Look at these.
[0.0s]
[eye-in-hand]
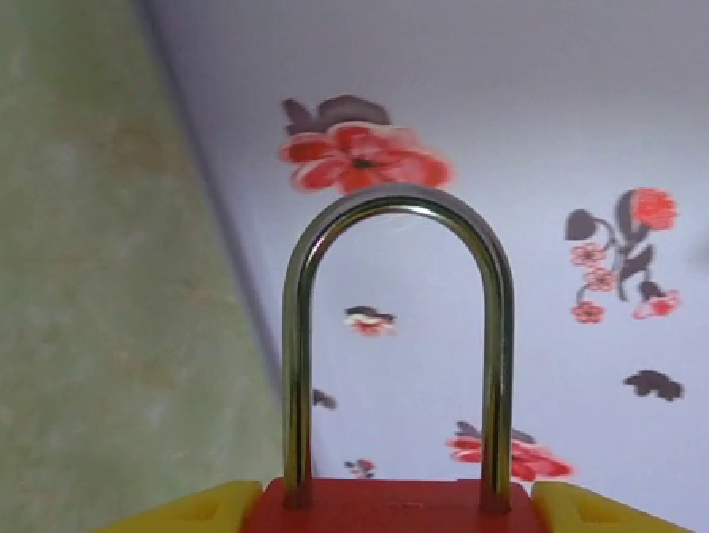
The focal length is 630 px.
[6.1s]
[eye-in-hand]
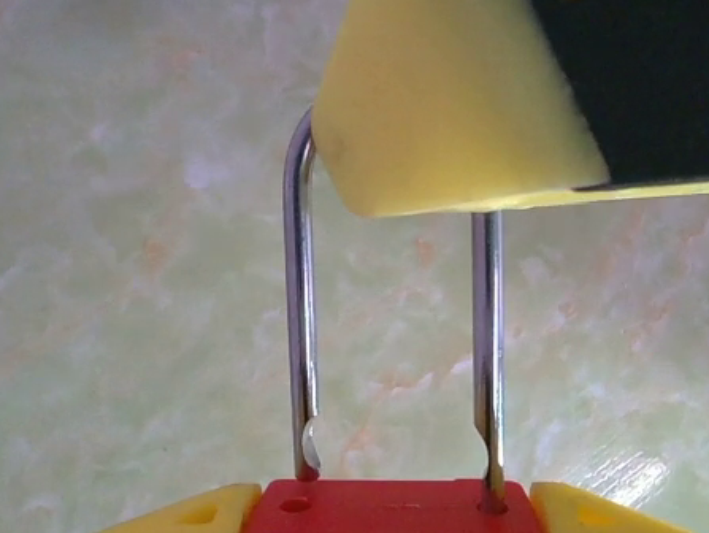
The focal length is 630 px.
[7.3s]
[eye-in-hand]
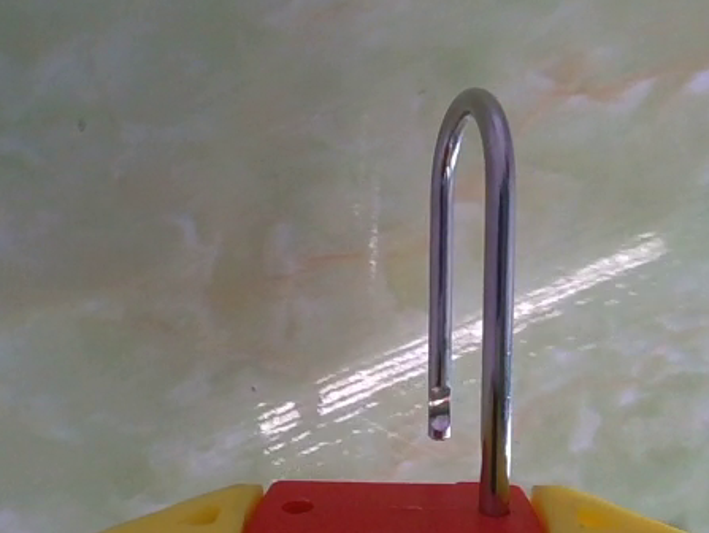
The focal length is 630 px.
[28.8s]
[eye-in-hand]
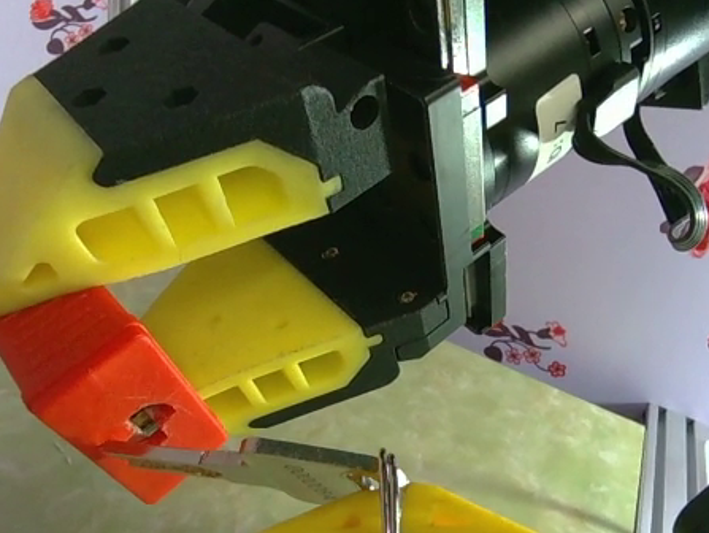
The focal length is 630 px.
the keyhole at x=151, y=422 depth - 114 millimeters.
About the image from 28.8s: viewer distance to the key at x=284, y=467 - 95 millimeters.
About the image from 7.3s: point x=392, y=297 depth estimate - 144 millimeters.
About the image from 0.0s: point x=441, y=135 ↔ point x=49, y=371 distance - 262 millimeters.
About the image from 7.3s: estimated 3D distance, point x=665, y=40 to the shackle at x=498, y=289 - 90 millimeters.
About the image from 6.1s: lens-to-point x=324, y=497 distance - 86 millimeters.
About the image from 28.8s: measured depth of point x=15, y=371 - 100 millimeters.
